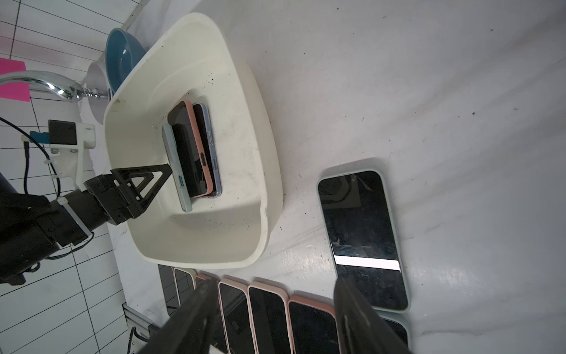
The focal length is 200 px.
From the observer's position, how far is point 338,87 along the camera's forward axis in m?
0.219

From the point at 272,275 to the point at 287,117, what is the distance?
0.224 meters

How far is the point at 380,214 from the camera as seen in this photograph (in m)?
0.209

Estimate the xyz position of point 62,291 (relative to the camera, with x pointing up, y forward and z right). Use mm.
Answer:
(-333, 615, -664)

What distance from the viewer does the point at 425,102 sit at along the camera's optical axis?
7.14 inches

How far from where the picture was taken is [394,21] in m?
0.185

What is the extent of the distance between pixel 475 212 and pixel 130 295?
88.5 cm

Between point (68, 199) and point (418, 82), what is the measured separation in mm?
411

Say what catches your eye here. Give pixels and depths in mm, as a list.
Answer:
- lowest phone [214,153]: 332 mm

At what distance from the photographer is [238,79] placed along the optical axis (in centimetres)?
19.4

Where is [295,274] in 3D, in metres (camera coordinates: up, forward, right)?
(-0.132, 0.288, 0.028)

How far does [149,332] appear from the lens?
1.968 ft

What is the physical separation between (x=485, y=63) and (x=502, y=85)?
0.021m

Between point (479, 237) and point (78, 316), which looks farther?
point (78, 316)

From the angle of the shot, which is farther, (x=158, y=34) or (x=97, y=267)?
(x=97, y=267)

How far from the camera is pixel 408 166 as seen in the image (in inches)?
7.71

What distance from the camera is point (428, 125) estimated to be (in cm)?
18.2

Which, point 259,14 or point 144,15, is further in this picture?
point 144,15
